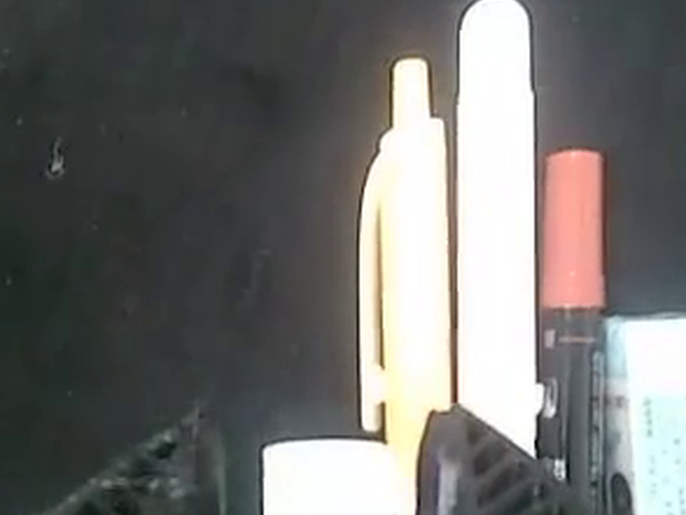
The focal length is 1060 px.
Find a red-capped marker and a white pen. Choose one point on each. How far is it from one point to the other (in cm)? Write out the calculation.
Red-capped marker: pixel (570, 308), depth ~ 17.4 cm
White pen: pixel (495, 215), depth ~ 17.2 cm
Offset in the image plane ~ 2.0 cm
Depth offset = 17.4 - 17.2 = 0.2 cm
Total distance = sqrt(offset in the image plane**2 + depth offset**2) = sqrt(2.0**2 + 0.2**2) = 2.0 cm
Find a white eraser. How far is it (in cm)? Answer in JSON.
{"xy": [673, 471], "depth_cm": 17.0}
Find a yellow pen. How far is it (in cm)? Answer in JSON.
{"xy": [402, 353], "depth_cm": 17.3}
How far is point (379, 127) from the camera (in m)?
0.180
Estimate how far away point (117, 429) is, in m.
0.175
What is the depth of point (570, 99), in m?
0.184
